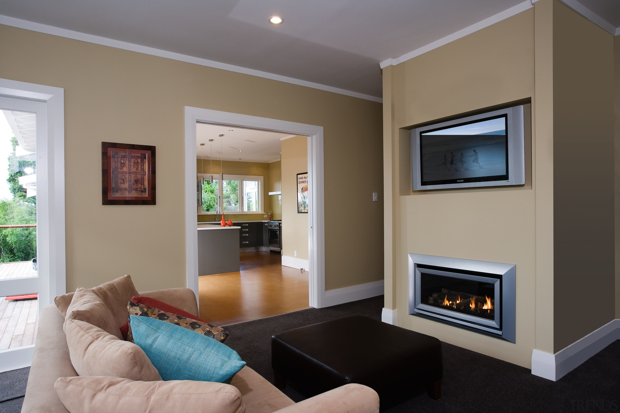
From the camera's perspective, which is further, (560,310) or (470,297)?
(470,297)

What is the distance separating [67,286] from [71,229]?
46 cm

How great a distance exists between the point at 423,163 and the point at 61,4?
3.14m

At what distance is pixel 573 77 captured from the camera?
8.97ft

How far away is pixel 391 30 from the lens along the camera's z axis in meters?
3.12

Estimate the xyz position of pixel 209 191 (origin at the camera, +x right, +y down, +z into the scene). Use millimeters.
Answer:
(-2713, -398, 9922)

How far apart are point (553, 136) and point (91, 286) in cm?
373

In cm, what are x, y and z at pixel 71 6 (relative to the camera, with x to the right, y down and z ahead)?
(-172, -145, 266)

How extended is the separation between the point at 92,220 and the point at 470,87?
3.36 m

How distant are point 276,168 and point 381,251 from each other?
20.5 ft

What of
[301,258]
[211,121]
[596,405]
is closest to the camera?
[596,405]

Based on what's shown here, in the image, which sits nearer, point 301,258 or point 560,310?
point 560,310

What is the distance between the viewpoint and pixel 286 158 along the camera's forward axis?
7.76 meters

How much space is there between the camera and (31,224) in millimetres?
2963

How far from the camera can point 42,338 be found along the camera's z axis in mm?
1469

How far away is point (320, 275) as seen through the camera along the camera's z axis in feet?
14.5

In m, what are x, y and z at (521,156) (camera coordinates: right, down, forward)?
(1.55, -0.37, 2.71)

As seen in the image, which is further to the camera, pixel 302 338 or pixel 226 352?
pixel 302 338

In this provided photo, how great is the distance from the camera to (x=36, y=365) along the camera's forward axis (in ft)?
3.94

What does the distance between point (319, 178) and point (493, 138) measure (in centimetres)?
206

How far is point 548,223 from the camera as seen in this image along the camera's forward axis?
8.30 ft

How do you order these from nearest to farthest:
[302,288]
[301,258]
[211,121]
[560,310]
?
[560,310], [211,121], [302,288], [301,258]

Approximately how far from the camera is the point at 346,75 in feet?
13.7
